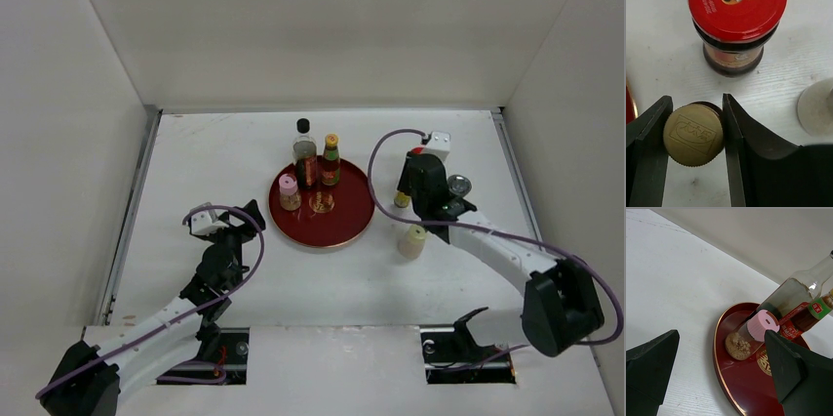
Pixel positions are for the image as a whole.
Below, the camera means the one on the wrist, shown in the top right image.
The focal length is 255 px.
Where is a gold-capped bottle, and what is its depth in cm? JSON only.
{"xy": [693, 134], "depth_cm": 10.8}
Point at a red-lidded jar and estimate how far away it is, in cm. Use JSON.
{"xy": [737, 7], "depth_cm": 16.6}
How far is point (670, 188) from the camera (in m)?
0.266
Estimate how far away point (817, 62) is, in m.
0.288
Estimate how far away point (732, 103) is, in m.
0.125
